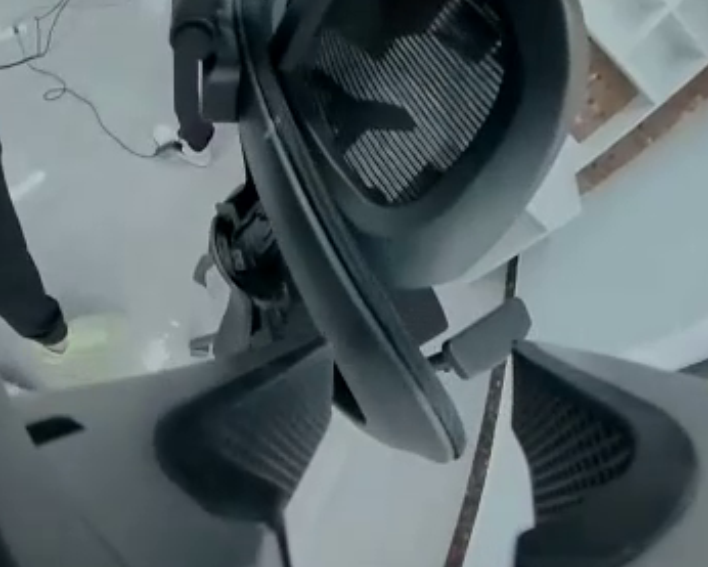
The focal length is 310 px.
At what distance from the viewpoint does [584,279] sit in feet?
3.99

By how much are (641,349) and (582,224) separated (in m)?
0.88

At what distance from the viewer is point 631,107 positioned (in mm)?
904

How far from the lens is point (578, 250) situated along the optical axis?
1343 mm

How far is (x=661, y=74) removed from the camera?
72.3 cm

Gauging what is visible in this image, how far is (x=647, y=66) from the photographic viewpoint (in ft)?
2.48

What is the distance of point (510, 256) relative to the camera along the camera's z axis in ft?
4.53

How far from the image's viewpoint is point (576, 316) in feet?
3.83

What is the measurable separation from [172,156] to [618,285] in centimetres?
195.0

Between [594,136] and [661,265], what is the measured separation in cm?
77.3

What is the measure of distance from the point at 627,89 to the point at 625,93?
0.03 m

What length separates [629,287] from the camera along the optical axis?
0.95 metres

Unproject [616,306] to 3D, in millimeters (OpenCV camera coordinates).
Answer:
(1019, 155, 975)

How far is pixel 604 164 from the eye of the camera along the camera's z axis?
51.11 inches

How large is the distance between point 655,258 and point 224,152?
1885 mm

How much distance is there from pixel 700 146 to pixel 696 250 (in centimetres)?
60.5

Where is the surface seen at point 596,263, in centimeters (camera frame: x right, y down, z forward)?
(112.3, -3.5, 117.9)

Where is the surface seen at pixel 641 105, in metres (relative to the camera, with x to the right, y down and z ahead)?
(1.287, -0.734, 0.839)
